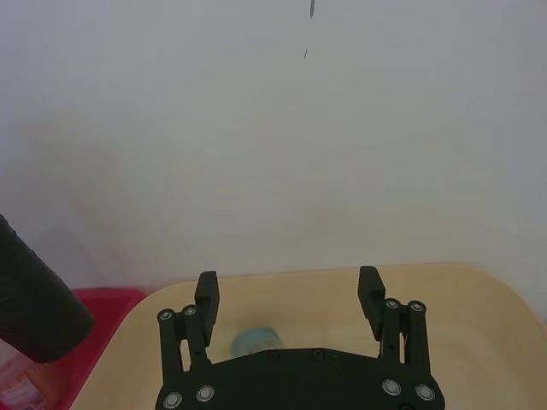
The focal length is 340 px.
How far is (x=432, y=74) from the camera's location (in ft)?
0.801

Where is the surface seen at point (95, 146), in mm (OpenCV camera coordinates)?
(-161, -53, 299)

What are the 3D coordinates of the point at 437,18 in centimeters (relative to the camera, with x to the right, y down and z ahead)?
(11.0, -12.6, 22.5)

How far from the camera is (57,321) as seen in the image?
0.225m

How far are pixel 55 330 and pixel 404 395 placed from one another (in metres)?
0.228

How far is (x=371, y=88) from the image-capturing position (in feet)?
0.830

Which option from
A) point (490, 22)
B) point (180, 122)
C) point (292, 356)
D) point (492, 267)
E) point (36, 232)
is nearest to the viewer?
point (292, 356)

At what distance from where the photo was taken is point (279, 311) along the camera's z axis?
358mm

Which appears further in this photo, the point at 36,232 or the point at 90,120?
the point at 36,232

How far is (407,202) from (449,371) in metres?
0.163

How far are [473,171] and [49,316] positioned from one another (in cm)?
33.7

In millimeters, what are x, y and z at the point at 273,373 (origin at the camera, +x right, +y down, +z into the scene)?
(0, 53, 104)

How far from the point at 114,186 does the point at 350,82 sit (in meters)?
0.232

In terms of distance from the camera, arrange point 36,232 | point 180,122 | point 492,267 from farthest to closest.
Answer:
point 36,232 → point 492,267 → point 180,122

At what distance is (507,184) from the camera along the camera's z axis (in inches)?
11.10

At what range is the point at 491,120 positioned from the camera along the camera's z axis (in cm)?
25.6

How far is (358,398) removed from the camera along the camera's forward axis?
0.094 meters

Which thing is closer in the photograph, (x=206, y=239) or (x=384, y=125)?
(x=384, y=125)

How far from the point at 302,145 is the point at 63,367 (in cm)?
35.4

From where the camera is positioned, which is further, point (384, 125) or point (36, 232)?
point (36, 232)

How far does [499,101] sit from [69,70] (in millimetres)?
335

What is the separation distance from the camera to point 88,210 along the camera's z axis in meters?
0.335

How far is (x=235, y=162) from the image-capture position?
0.295m
